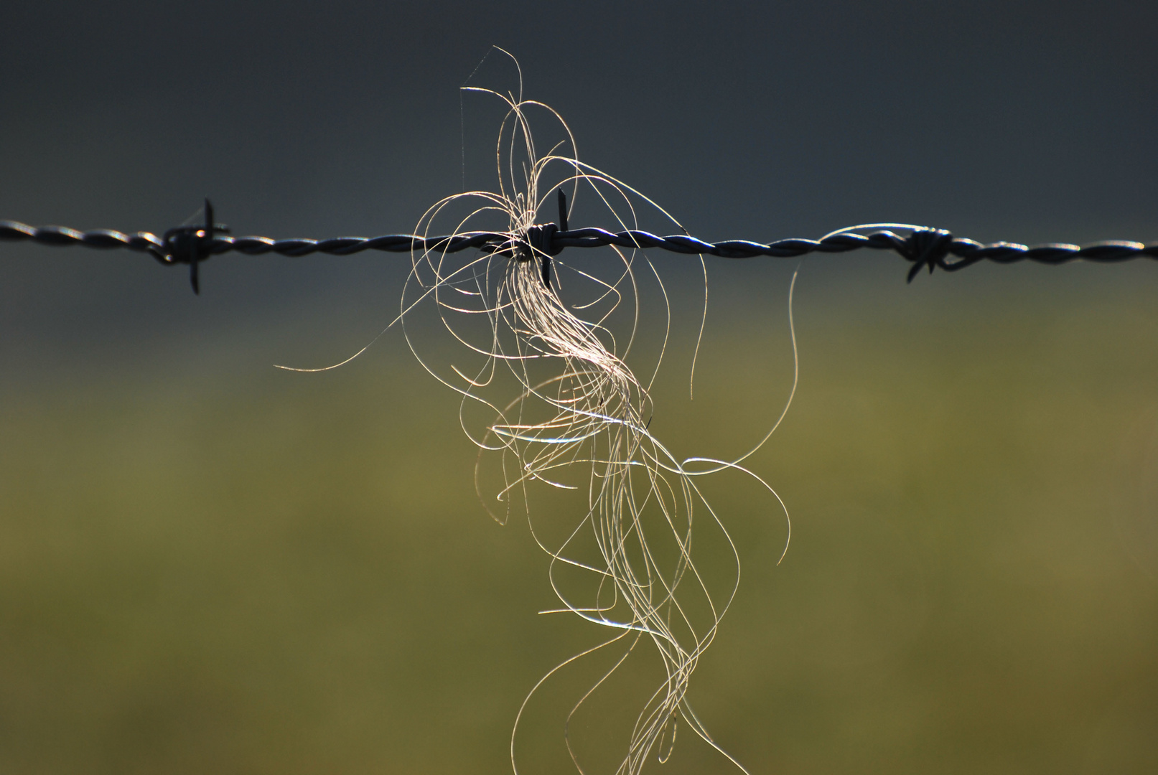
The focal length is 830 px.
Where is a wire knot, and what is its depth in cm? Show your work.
Pixel: (190, 244)
Edges: (175, 262), (212, 205)
Span in pixels = √((212 - 175)² + (262 - 205)²) = 68 px
Real span ≈ 1.9 cm
Depth = focal length × real span / span in pixels = 830 × 1.9 / 68 = 23.2 cm
